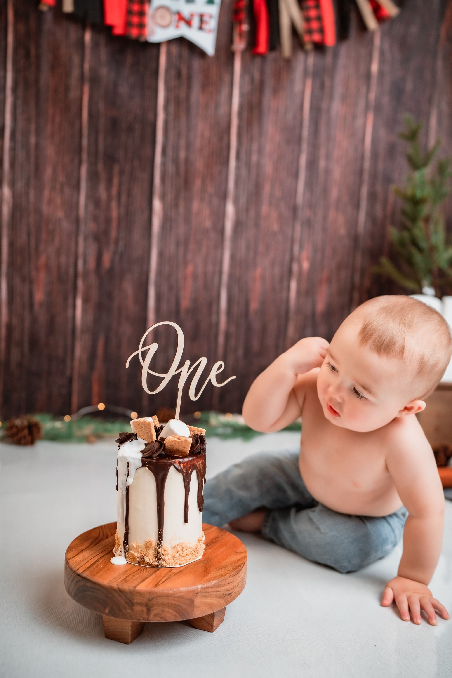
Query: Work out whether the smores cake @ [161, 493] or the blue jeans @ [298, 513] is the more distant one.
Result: The blue jeans.
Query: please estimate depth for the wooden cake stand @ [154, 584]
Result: 92.8 centimeters.
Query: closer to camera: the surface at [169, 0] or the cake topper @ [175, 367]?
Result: The cake topper @ [175, 367].
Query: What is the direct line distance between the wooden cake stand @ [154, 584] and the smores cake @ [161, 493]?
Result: 10.0 centimeters.
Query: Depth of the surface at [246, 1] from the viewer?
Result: 182.6 centimeters.
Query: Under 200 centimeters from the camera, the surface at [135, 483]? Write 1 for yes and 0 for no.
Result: 1
